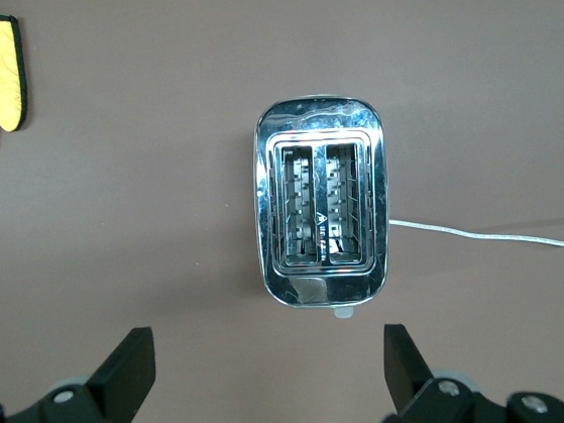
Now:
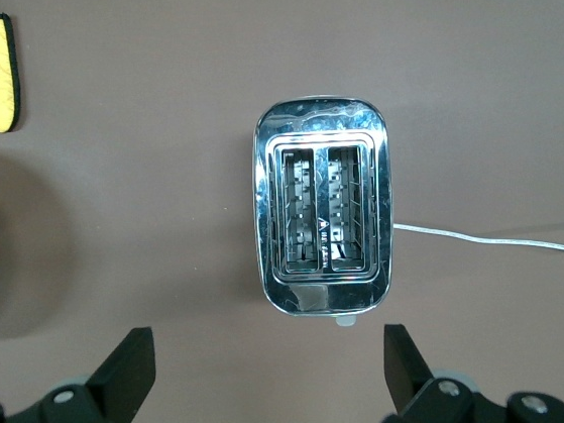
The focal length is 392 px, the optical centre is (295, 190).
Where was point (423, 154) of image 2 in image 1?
[419, 152]
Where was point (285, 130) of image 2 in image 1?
[284, 129]
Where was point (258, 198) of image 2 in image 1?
[259, 194]
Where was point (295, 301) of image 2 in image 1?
[294, 293]
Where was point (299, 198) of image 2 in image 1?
[298, 194]
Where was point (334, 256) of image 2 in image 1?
[332, 250]
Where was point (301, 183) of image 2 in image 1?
[300, 180]
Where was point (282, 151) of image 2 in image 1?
[281, 149]
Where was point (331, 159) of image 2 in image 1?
[329, 156]
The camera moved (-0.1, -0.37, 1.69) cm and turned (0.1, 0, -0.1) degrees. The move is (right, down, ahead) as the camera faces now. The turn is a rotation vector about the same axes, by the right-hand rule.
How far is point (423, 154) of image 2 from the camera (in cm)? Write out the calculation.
In image 1: (419, 152)
Lens distortion: small
With the camera's turn undone = (419, 152) rotated by (-0.1, 0, 0.1) degrees = (419, 153)
Shift in x = 419 - 423 = -4 px, too small to triangulate
Depth by eye ~ 60.5 cm
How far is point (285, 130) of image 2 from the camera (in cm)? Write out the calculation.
In image 1: (284, 129)
Lens distortion: small
With the camera's turn undone = (284, 129) rotated by (-0.1, 0, 0.1) degrees = (284, 130)
Shift in x = 284 - 285 = -1 px, too small to triangulate
Depth by eye ~ 42.7 cm
